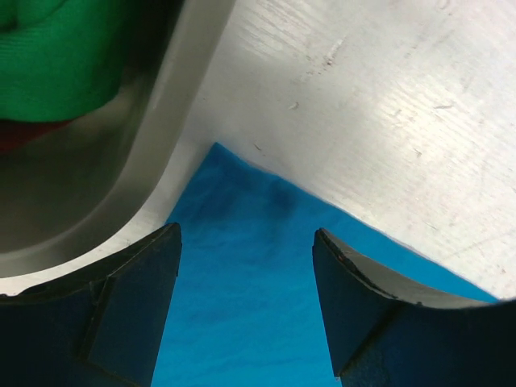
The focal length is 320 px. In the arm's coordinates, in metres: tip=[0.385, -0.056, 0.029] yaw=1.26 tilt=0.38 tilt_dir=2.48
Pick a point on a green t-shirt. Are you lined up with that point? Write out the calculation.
Green t-shirt: pixel (63, 47)
Going straight down, the gripper lands at: (242, 215)
Error right in the picture ≈ -0.041 m
Error up in the picture ≈ 0.084 m
Picture right, in the arm's axes = (cos(yaw), sin(yaw)) = (cos(1.26), sin(1.26)) = (0.306, 0.952)
Picture up, in the arm's axes = (-sin(yaw), cos(yaw)) = (-0.952, 0.306)
Move = error right · picture right + error up · picture up = -0.041 · (0.306, 0.952) + 0.084 · (-0.952, 0.306) = (-0.093, -0.013) m
New position = tip + move = (0.385, -0.056) + (-0.093, -0.013) = (0.292, -0.069) m
Distance to move = √((-0.093)² + (-0.013)²) = 0.094 m
Lined up (within 0.02 m)? 0.094 ≥ 0.02, so no
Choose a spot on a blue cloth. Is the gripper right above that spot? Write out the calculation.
Blue cloth: pixel (244, 326)
Going straight down, the gripper lands at: (242, 215)
Error right in the picture ≈ 0.000 m
Error up in the picture ≈ -0.094 m
Picture right, in the arm's axes = (cos(yaw), sin(yaw)) = (cos(1.26), sin(1.26)) = (0.306, 0.952)
Picture up, in the arm's axes = (-sin(yaw), cos(yaw)) = (-0.952, 0.306)
Move = error right · picture right + error up · picture up = 0.000 · (0.306, 0.952) + (-0.094) · (-0.952, 0.306) = (0.089, -0.029) m
New position = tip + move = (0.385, -0.056) + (0.089, -0.029) = (0.474, -0.085) m
Distance to move = √(0.089² + (-0.029)²) = 0.094 m
Lined up (within 0.02 m)? 0.094 ≥ 0.02, so no
